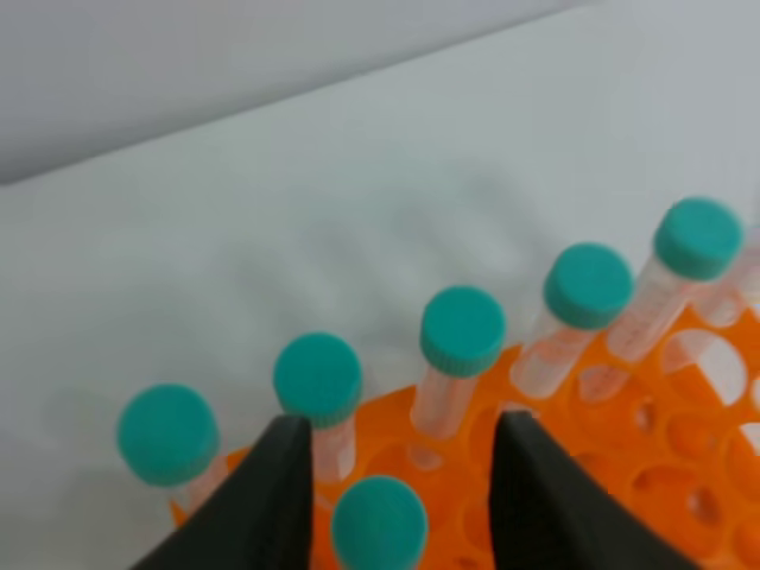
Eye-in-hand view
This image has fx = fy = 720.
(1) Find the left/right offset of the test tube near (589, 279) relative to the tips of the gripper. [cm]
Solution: 4.6 cm to the right.
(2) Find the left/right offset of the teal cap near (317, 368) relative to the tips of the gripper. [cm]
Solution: 1.8 cm to the left.
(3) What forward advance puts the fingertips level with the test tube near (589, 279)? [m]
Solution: 0.059 m.
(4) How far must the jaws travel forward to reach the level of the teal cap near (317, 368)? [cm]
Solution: 3.4 cm.
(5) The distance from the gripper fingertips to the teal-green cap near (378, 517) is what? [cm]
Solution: 1.2 cm.
